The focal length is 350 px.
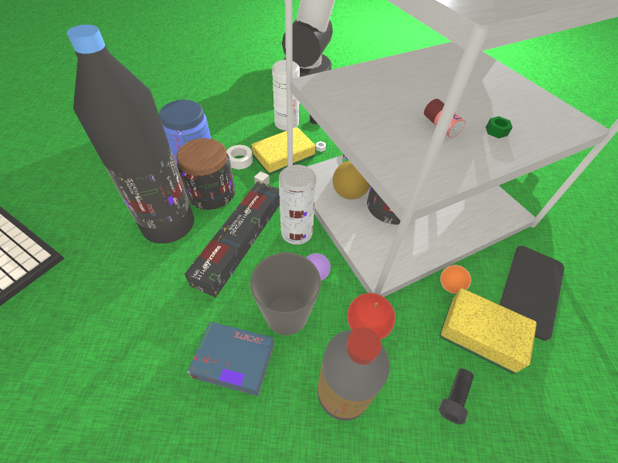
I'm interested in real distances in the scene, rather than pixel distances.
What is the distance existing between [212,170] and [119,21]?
0.860 m

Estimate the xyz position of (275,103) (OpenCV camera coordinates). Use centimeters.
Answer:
(-6.9, -26.4, 73.3)

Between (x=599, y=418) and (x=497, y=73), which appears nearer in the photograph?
(x=599, y=418)

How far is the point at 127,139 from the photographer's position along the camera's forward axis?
0.422m

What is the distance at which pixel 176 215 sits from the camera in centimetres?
55.1

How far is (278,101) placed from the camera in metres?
0.721

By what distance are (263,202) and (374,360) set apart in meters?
0.344

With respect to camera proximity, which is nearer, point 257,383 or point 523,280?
point 257,383

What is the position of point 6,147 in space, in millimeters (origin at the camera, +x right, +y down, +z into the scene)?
(-606, -168, 711)

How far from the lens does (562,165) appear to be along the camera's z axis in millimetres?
737

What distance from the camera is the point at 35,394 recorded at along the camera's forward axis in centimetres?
43.7

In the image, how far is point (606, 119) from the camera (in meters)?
0.846

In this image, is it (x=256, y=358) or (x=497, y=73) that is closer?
(x=256, y=358)

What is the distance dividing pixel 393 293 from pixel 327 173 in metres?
0.261

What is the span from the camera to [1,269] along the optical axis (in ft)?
1.726

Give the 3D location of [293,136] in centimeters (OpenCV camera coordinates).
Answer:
(-3.0, -19.3, 71.7)

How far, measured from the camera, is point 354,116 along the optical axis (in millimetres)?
475

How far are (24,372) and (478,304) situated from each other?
0.603 metres

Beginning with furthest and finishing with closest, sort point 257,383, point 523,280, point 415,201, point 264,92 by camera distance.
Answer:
point 264,92 > point 523,280 > point 257,383 > point 415,201

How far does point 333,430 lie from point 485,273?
1.108 feet

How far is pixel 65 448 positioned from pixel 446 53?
0.769 metres

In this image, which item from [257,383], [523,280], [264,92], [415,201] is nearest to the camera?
[415,201]

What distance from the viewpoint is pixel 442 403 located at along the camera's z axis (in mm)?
428
